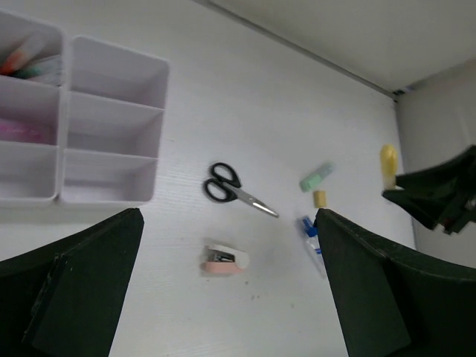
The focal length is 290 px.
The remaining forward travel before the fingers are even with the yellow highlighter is 171 mm.
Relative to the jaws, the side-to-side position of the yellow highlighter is 193 mm right.
